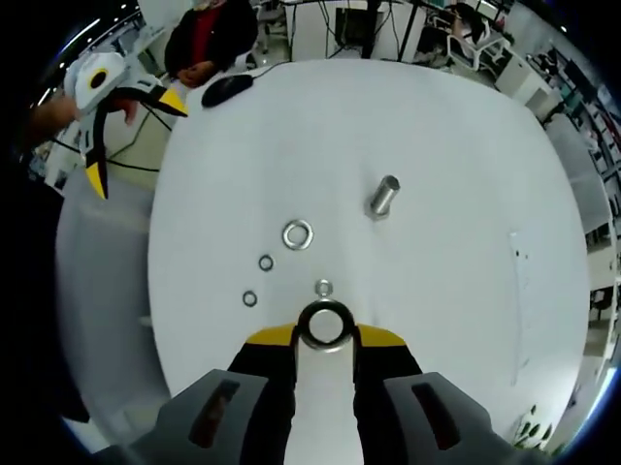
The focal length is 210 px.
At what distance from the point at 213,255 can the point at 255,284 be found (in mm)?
67

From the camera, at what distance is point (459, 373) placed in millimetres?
187

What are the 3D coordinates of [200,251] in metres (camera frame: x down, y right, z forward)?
(0.019, -0.152, 0.235)

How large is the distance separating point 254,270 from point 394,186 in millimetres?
175

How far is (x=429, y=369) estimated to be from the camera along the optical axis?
0.19 m

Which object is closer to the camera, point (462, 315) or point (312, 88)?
point (462, 315)

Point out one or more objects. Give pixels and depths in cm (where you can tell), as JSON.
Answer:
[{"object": "large washer", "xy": [322, 325], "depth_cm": 21.3}, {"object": "mouse", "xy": [226, 90], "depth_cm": 28.5}, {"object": "person", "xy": [209, 33]}]

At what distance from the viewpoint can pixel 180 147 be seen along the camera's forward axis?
0.28 meters

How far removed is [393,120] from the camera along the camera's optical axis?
282mm

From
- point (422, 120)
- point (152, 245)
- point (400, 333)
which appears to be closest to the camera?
point (400, 333)

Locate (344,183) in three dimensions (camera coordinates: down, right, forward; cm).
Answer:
(-6.8, 3.4, 25.3)

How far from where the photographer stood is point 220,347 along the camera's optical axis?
0.21 m

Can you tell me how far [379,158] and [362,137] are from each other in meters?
0.04

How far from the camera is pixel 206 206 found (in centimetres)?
25.0

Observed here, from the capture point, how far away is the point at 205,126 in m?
0.29

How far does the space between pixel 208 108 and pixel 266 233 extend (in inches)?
11.77

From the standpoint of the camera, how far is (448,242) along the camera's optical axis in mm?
232

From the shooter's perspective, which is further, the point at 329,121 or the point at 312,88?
the point at 312,88
